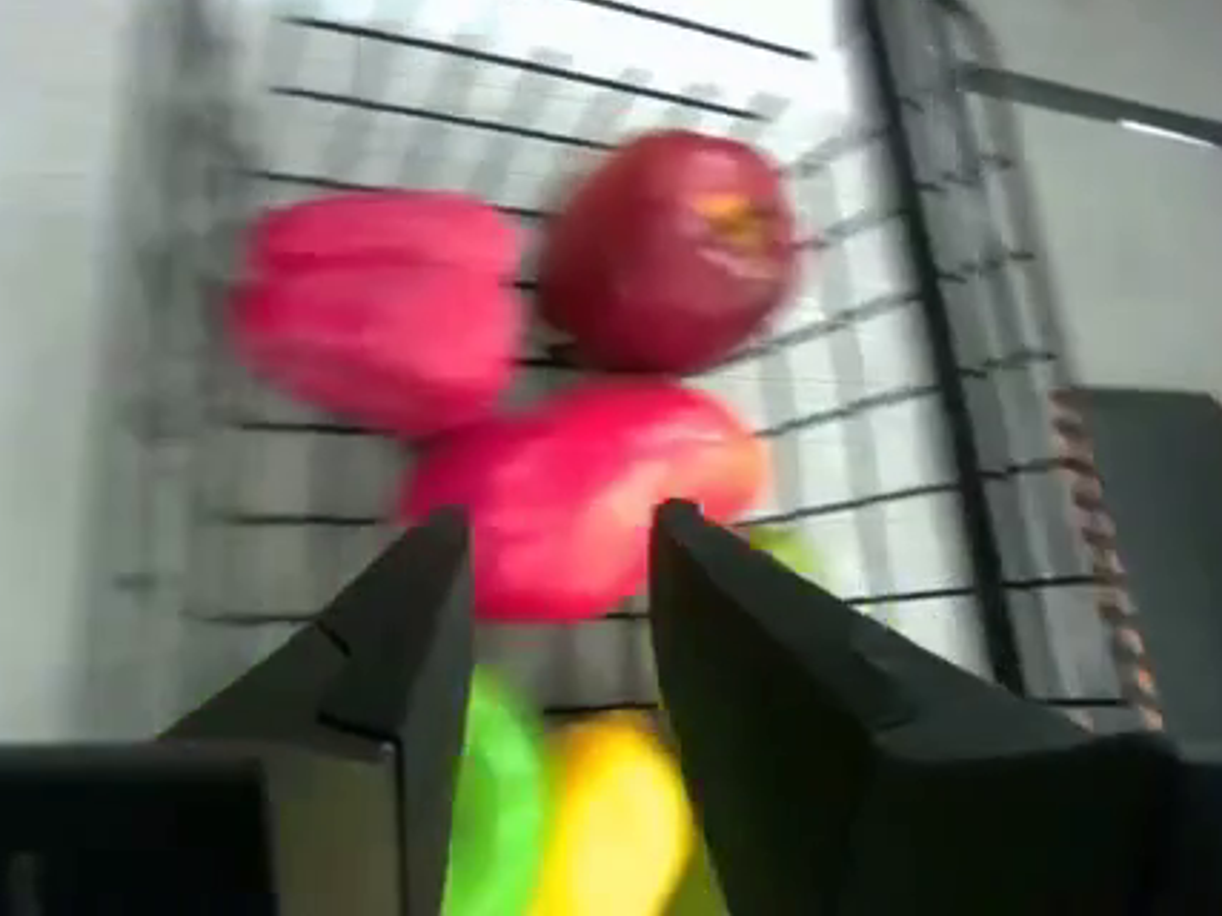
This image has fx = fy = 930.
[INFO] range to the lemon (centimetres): 23.4
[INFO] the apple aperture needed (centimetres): 7.6
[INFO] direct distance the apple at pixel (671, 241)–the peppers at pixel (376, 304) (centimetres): 8.2
